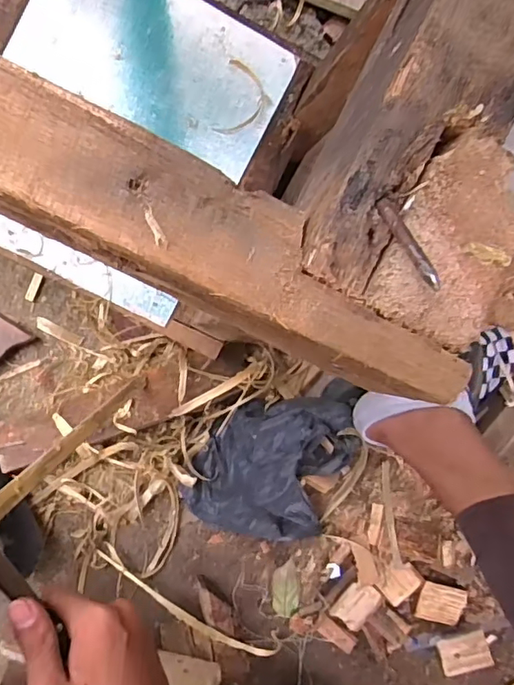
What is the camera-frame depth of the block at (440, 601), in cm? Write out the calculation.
Opposite edges: (418, 596), (466, 607)
Actual size across the line of sight ≈ 7.0 cm
Size in the image = sqrt((466 - 418)^2 + (607 - 596)^2) = 49 px
Focal length ≈ 530 px
Distance from the camera = focal length * actual size / size in the image = 530 * 7.0 / 49 = 75.7 cm
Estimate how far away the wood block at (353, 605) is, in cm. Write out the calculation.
Opposite edges: (373, 586), (342, 623)
Actual size across the line of sight ≈ 6.8 cm
Size in the image = sqrt((373 - 342)^2 + (623 - 586)^2) = 48 px
Distance from the camera = focal length * actual size / size in the image = 530 * 6.8 / 48 = 75.1 cm
